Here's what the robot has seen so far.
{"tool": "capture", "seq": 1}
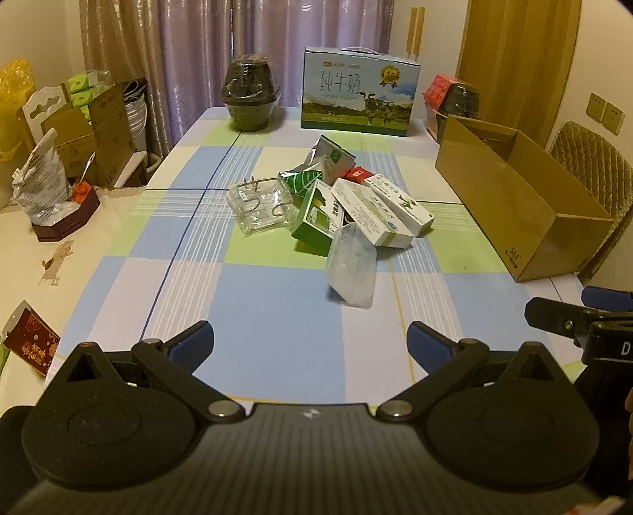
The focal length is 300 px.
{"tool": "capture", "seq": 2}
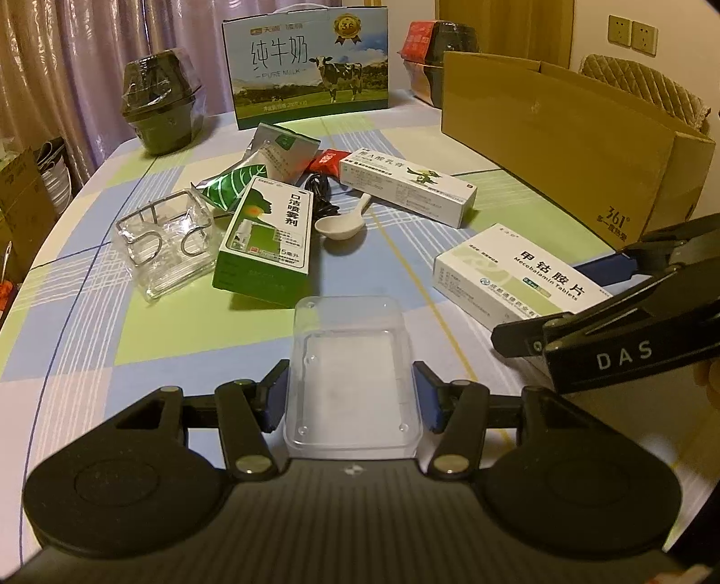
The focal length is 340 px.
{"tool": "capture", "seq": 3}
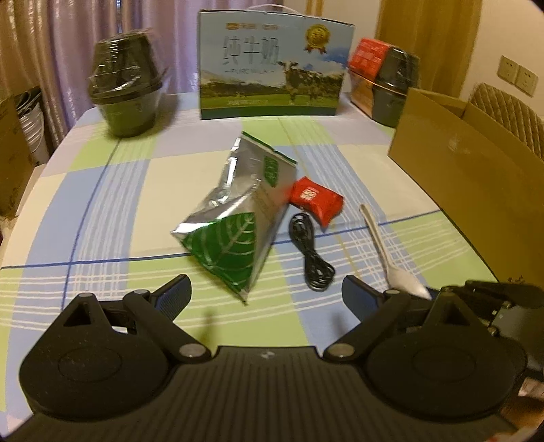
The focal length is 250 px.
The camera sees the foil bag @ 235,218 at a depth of 0.21 metres.
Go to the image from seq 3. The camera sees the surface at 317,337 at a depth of 0.19 metres.
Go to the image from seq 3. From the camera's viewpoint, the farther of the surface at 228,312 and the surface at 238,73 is the surface at 238,73.
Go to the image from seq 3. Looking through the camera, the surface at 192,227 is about 0.20 metres away.
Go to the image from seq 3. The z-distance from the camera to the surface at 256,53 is 0.36 metres.
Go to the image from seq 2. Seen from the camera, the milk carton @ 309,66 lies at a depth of 0.46 metres.
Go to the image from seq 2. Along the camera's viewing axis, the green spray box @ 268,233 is 0.21 metres out.
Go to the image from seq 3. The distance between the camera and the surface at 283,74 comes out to 0.40 metres.
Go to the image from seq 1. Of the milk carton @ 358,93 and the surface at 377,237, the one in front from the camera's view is the surface at 377,237.
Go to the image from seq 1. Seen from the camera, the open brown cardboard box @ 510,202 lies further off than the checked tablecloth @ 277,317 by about 0.05 metres.
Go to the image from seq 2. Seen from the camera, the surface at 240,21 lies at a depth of 0.37 metres.
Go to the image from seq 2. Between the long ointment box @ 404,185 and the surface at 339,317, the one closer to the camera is the surface at 339,317.
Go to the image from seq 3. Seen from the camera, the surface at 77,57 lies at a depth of 0.83 metres.
